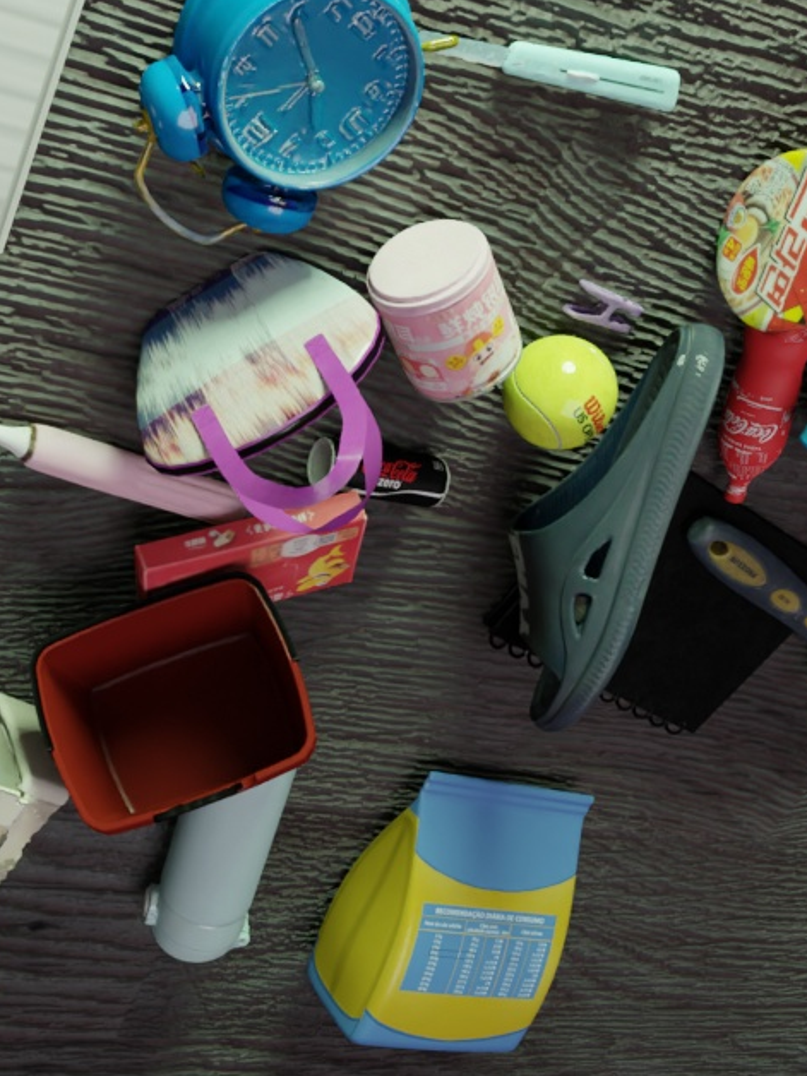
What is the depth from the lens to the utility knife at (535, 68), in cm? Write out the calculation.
Opposite edges: (422, 40), (679, 93)
Physical span across the line of sight ≈ 13.4 cm
Span in the image = √((679 − 422)² + (93 − 40)²) = 262 px
Focal length ≈ 1570 px
Distance from the camera = focal length × physical span / span in the image = 1570 × 13.4 / 262 = 80.3 cm
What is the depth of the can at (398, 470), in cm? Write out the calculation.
Opposite edges: (309, 454), (450, 485)
Physical span across the line of sight ≈ 8.5 cm
Span in the image = √((450 − 309)² + (485 − 454)²) = 144 px
Distance from the camera = focal length × physical span / span in the image = 1570 × 8.5 / 144 = 92.7 cm
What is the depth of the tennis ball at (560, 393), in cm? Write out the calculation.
Opposite edges: (560, 334), (560, 451)
Physical span across the line of sight ≈ 6.8 cm
Span in the image = 451 − 334 = 117 px
Distance from the camera = focal length × physical span / span in the image = 1570 × 6.8 / 117 = 91.2 cm
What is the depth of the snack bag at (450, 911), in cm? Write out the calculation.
Opposite edges: (468, 775), (417, 1049)
Physical span across the line of sight ≈ 20.5 cm
Span in the image = √((468 − 417)² + (1049 − 775)²) = 279 px
Distance from the camera = focal length × physical span / span in the image = 1570 × 20.5 / 279 = 115.4 cm
